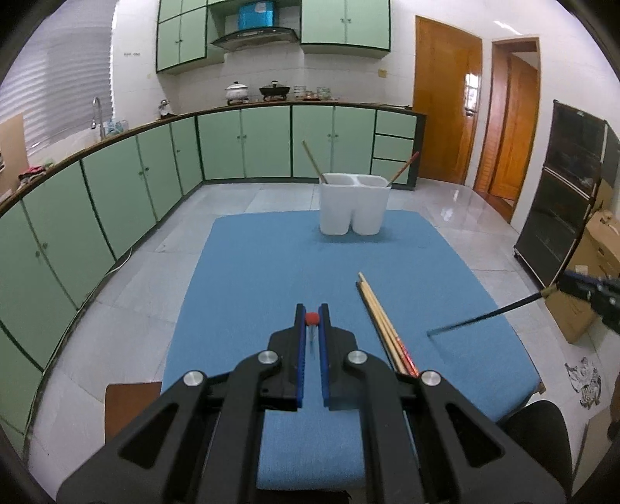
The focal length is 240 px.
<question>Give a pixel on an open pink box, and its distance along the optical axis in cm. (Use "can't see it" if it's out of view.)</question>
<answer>can't see it</answer>
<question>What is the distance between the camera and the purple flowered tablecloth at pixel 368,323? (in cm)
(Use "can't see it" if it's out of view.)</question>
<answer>can't see it</answer>
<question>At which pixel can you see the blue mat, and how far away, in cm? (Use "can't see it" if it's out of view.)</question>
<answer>271,271, 43.3 centimeters</answer>
